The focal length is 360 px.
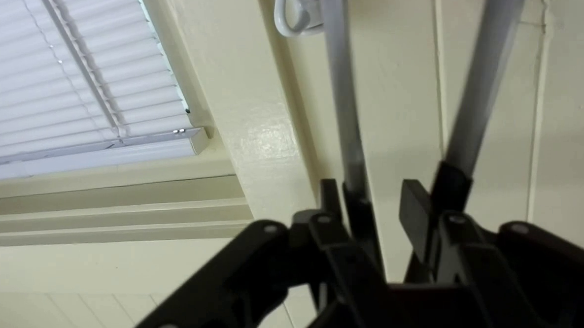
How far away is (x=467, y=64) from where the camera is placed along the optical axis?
327 millimetres

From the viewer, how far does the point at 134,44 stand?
18.73 inches

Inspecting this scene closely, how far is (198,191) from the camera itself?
0.582 meters

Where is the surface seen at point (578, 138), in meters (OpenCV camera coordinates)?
(0.273, -0.025, 0.337)

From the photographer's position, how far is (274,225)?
119 millimetres

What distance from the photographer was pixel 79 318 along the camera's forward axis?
2.450 feet

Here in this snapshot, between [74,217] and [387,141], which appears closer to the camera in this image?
[387,141]

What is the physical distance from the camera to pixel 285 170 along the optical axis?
0.406m

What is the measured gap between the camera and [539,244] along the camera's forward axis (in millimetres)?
109

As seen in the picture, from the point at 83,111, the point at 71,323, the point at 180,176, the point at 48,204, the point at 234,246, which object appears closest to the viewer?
the point at 234,246

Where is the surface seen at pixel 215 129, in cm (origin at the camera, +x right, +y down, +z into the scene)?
(-11.3, -5.2, 54.2)

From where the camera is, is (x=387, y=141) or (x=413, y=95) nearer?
(x=413, y=95)

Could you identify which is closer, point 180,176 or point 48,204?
point 180,176

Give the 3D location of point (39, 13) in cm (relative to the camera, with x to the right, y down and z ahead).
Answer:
(-32.9, -19.7, 48.3)

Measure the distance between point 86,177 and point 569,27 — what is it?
28.55 inches

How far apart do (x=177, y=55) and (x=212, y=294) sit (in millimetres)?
442

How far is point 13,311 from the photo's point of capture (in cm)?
79.8

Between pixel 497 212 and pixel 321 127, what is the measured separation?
21.9 cm

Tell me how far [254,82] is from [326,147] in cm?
10.7

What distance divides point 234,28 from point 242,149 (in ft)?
0.428

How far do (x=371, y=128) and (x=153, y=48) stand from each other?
0.300m

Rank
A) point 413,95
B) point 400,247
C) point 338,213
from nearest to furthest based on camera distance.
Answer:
point 338,213 < point 413,95 < point 400,247

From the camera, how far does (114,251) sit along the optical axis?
0.568 metres
